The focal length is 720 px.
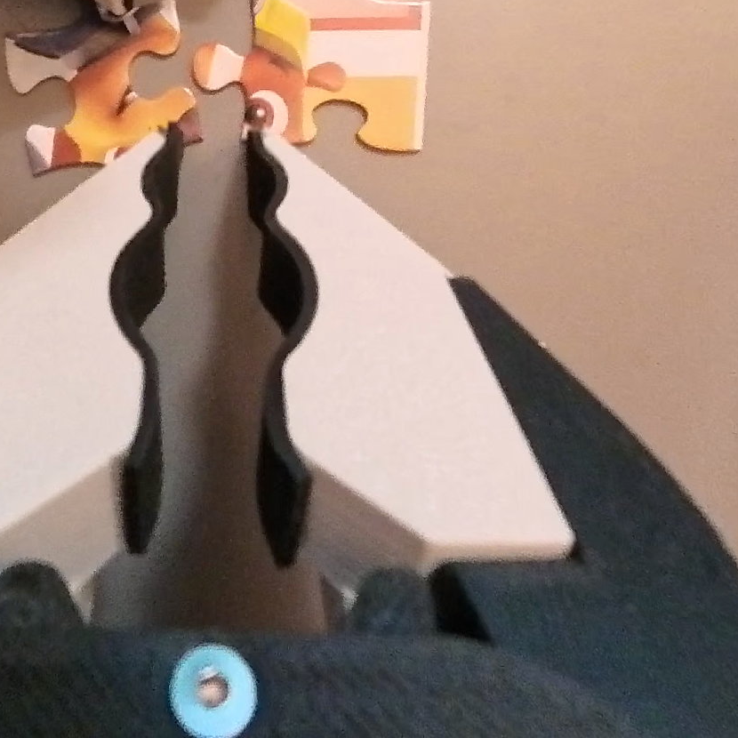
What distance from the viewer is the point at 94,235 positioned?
9.4 cm

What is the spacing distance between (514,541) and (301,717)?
0.03 m

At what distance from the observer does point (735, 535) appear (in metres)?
0.18

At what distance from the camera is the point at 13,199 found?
14.3 centimetres

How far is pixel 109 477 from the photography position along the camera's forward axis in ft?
0.23

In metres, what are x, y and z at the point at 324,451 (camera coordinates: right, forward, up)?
(-0.005, 0.076, -0.007)

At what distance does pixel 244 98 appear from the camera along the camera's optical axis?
0.477 ft

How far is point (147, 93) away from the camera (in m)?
0.14

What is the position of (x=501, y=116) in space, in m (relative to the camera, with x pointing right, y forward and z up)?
(0.029, 0.155, 0.055)

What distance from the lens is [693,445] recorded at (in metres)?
0.17

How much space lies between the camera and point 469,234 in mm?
159

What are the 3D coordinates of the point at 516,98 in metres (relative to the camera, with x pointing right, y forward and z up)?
(0.032, 0.154, 0.059)

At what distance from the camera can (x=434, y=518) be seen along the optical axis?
0.07 m
